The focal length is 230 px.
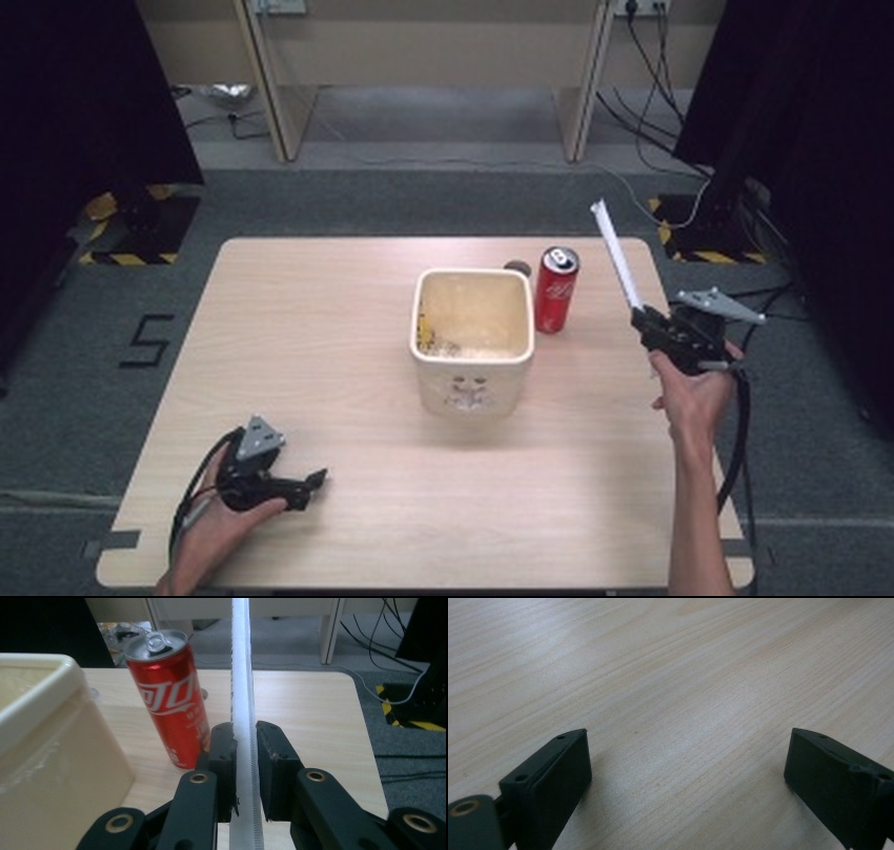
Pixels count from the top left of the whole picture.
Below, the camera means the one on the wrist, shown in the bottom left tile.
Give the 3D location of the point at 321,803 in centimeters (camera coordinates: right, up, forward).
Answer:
(2.5, -2.0, 5.8)

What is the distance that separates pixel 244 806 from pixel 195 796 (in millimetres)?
27

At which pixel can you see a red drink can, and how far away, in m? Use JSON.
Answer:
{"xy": [168, 697], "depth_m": 0.196}

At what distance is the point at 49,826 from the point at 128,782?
0.292 feet

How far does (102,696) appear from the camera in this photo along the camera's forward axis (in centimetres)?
41.6

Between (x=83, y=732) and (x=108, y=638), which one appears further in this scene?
(x=108, y=638)

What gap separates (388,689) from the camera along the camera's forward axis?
1.29m

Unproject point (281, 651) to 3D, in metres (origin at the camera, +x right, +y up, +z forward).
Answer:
(0.451, 0.561, 1.753)

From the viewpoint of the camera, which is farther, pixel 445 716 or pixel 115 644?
pixel 115 644

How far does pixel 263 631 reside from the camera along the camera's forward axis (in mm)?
2037

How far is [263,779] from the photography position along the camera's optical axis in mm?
83

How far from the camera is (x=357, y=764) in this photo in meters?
0.25

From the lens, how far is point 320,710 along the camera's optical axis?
1.049 feet

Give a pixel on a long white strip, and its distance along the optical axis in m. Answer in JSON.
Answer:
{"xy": [243, 723], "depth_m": 0.100}

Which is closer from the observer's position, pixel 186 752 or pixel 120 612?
pixel 186 752

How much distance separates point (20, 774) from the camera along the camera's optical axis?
0.485ft

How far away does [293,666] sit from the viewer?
5.184 ft

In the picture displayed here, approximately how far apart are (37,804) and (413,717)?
144.8cm

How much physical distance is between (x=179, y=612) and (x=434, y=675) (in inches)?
59.05
